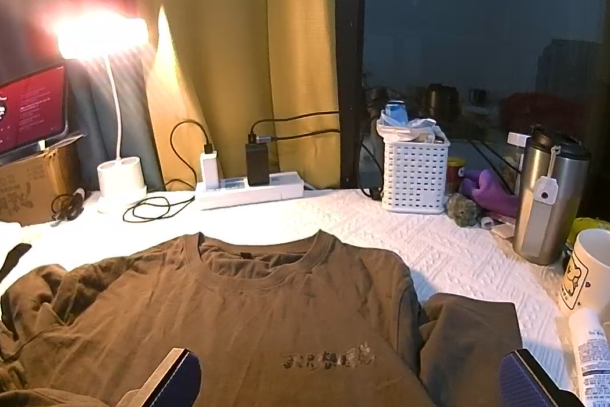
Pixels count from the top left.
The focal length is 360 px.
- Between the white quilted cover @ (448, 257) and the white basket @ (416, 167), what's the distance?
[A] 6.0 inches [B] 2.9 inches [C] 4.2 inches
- [A] 6.0 inches
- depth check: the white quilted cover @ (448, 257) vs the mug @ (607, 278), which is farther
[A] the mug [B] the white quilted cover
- [B] the white quilted cover
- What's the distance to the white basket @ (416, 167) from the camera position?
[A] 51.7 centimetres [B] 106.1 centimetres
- [A] 51.7 centimetres
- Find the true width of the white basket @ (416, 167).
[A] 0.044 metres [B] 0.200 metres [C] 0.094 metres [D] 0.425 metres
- [C] 0.094 metres
